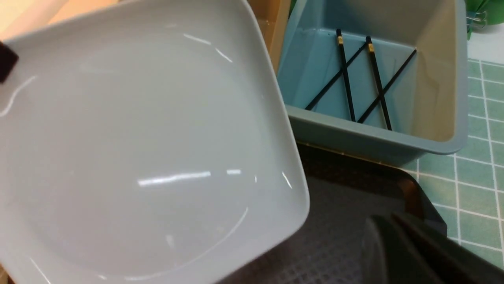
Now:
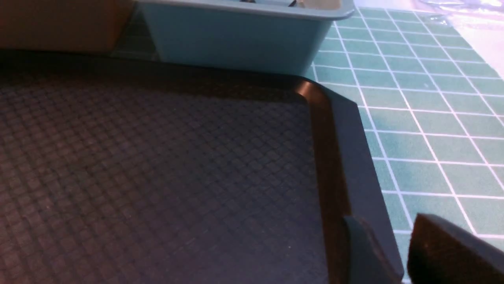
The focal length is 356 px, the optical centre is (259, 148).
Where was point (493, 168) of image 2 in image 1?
out of view
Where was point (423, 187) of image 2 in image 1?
out of view
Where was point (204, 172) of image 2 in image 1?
[313, 265]
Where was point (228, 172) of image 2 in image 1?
[331, 269]
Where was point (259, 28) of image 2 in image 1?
[376, 142]
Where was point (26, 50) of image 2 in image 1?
hidden
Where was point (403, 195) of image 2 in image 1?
out of view
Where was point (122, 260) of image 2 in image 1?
out of view
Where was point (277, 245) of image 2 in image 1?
out of view
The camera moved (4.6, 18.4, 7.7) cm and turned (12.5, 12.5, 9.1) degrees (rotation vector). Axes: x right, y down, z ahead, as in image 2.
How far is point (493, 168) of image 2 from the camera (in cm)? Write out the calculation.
In image 1: out of view, so can't triangulate
Depth ≈ 32.7 cm
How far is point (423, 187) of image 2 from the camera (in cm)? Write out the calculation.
In image 1: out of view, so can't triangulate
Depth ≈ 30.2 cm
